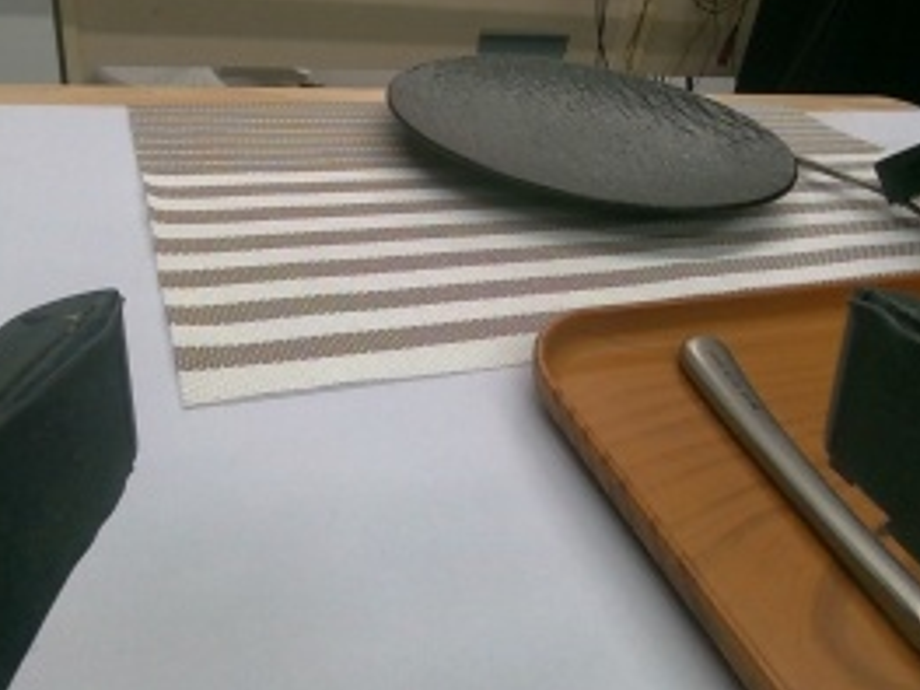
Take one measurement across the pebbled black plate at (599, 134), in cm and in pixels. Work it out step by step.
True size ≈ 20.0 cm
Opposite edges: (393, 84), (791, 183)
Size in pixels = √((791 - 393)² + (183 - 84)²) = 410 px
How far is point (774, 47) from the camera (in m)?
1.475
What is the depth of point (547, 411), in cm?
22.3
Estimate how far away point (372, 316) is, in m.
0.253
